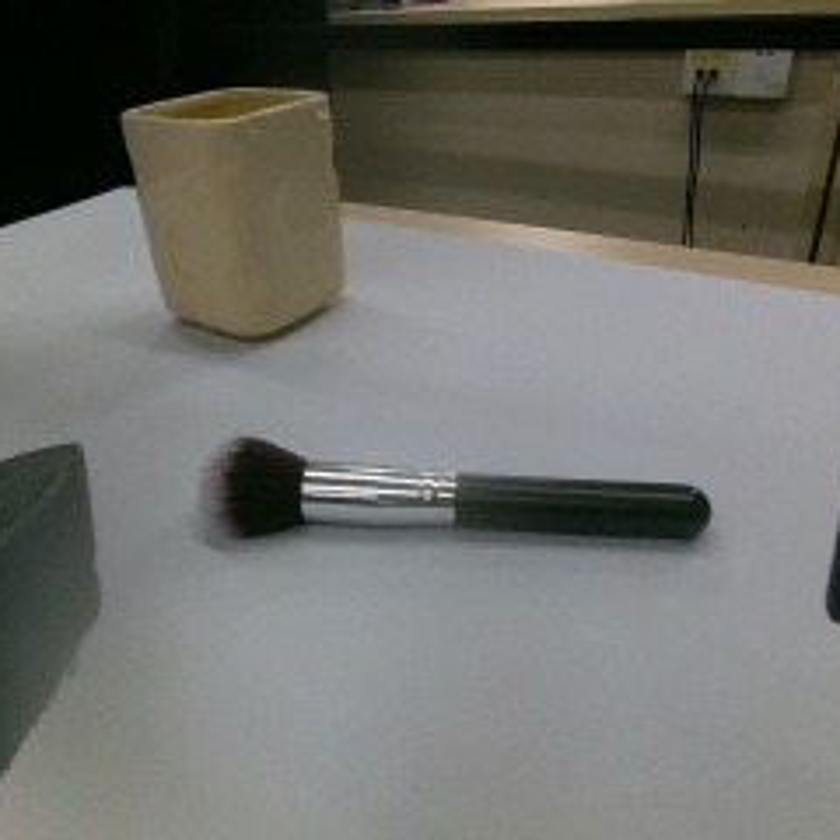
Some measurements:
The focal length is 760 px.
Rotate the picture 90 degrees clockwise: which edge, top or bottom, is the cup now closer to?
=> top
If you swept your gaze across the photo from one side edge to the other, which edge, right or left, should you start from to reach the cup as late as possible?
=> right
